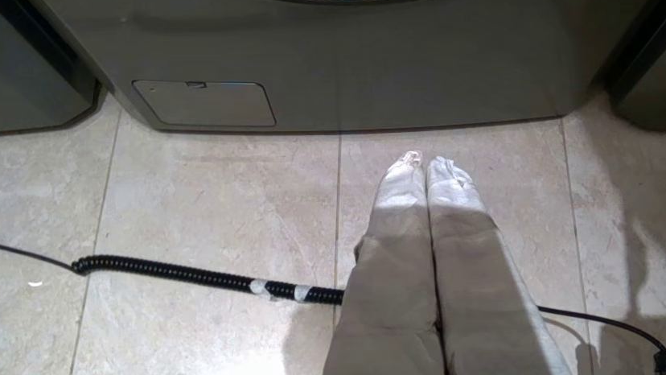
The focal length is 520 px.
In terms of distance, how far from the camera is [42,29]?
67.2cm

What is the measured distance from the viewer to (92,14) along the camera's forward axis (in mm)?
544

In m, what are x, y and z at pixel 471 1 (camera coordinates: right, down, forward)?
(0.135, -0.181, 0.509)

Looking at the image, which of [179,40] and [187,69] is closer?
[179,40]

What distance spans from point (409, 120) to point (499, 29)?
0.206 m

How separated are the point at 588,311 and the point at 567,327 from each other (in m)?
0.036

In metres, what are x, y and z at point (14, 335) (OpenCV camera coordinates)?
(-0.411, 0.192, 0.709)

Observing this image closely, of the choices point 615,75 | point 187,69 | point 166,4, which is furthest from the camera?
point 615,75

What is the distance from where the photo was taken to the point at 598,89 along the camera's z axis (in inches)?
30.41

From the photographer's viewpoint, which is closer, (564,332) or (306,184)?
(564,332)

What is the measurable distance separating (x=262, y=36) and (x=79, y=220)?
394 millimetres

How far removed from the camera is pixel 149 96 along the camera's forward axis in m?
0.685

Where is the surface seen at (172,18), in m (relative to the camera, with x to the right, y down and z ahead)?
(-0.157, -0.166, 0.540)

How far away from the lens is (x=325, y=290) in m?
0.682

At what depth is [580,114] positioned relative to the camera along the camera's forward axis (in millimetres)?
761

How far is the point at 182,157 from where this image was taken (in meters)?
0.781

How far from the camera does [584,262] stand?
26.83 inches

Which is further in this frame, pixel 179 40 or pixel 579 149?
pixel 579 149

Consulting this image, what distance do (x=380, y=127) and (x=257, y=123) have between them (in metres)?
0.169

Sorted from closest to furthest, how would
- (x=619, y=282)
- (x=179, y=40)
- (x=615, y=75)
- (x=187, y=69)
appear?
(x=179, y=40)
(x=187, y=69)
(x=619, y=282)
(x=615, y=75)

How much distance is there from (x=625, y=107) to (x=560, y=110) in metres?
0.094

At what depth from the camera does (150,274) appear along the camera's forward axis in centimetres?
71.8
